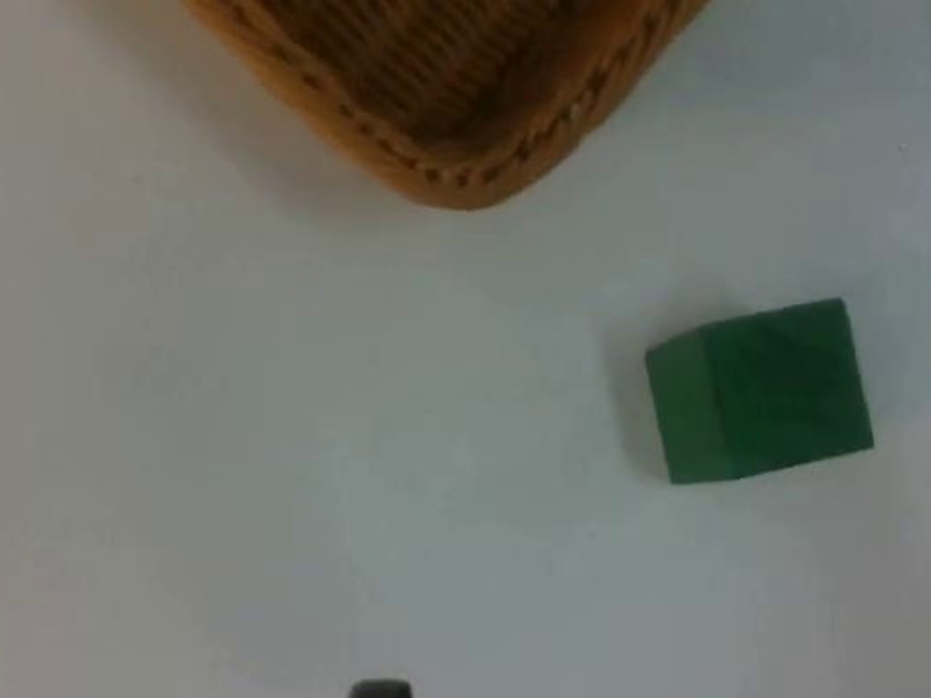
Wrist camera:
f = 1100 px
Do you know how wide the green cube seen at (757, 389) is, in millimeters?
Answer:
66 millimeters.
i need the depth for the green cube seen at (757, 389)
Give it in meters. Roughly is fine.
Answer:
0.34 meters.
